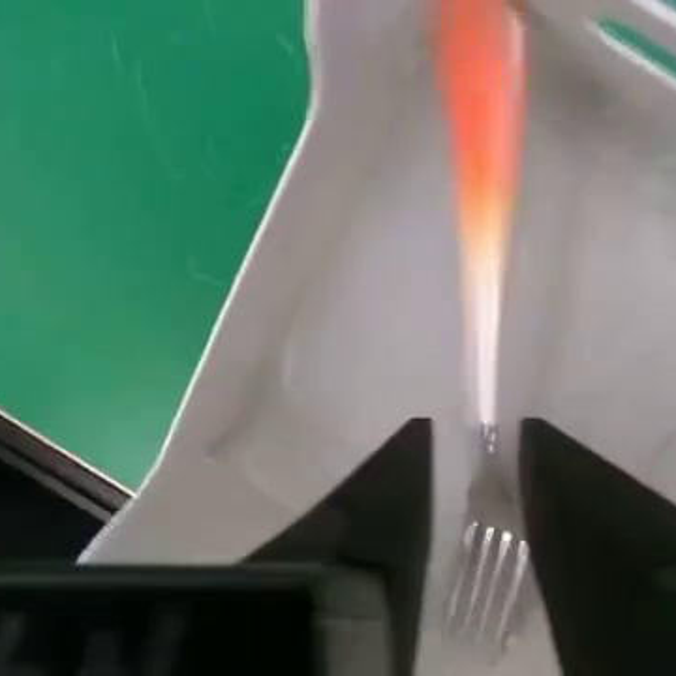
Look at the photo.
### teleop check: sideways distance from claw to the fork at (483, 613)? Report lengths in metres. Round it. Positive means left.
-0.01

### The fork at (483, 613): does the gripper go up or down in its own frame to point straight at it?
down

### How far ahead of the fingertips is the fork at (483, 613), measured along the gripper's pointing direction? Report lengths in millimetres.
72

